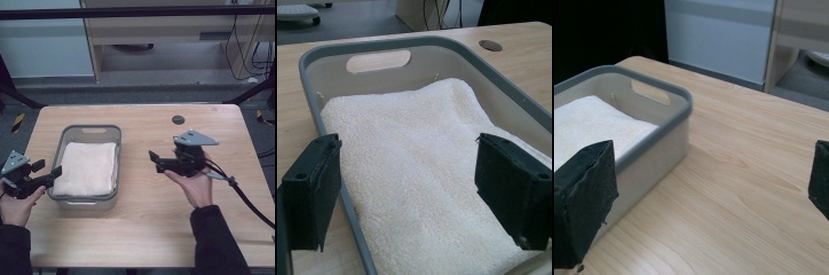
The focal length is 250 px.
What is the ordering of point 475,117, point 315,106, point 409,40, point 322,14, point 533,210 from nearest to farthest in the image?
point 533,210, point 315,106, point 475,117, point 409,40, point 322,14

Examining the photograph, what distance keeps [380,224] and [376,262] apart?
23 mm

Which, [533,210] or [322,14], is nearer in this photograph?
[533,210]

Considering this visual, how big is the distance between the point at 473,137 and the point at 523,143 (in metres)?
0.048

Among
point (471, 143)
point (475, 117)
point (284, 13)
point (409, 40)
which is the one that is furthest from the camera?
point (284, 13)

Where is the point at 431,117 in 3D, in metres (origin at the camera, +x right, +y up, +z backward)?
(0.015, 0.019, -0.245)

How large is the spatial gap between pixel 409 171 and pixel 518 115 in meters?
0.131

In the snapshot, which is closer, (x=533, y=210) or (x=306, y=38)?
(x=533, y=210)

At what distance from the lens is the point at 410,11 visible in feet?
5.894

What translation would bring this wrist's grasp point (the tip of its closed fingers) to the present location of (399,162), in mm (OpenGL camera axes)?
(-8, -13, -81)

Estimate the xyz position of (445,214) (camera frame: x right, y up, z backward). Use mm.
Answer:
(20, -54, -176)

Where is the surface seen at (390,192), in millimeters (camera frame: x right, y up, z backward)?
(-17, -38, -171)

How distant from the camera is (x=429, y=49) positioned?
1.024 feet

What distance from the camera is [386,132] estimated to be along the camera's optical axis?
213 mm

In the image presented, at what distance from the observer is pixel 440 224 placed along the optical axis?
6.72 inches

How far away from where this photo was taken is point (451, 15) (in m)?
1.749

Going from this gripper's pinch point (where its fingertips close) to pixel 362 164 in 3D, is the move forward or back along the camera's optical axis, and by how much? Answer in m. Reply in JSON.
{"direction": "forward", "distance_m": 0.068}

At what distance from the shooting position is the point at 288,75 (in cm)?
34.3

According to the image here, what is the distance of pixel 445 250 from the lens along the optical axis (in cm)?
15.6

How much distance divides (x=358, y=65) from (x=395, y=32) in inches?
60.04

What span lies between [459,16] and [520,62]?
4.691ft

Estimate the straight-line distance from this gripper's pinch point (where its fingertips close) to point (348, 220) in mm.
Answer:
55

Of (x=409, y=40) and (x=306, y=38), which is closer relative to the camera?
(x=409, y=40)

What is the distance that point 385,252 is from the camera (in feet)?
0.465

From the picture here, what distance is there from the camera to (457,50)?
12.08 inches

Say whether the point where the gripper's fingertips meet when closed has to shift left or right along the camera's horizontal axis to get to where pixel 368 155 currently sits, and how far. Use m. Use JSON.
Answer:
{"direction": "left", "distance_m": 0.032}

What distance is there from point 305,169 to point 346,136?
13.2 centimetres
